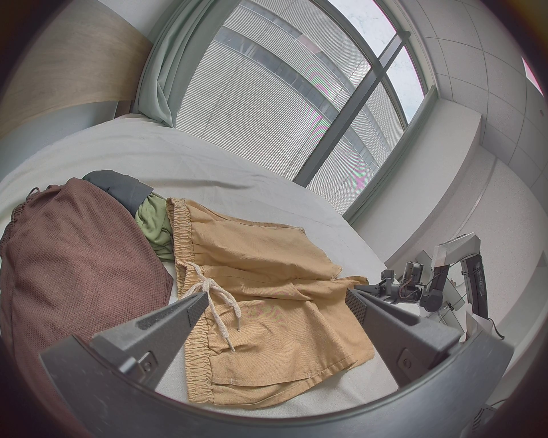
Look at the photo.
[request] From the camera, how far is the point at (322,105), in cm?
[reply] 112.2 cm
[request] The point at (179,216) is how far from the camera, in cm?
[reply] 22.0 cm
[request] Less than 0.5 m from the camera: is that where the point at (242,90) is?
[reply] Nope
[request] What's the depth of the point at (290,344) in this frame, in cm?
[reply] 20.4 cm
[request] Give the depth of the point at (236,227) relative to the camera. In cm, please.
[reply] 34.3 cm
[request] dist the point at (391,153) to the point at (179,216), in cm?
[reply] 239.1 cm
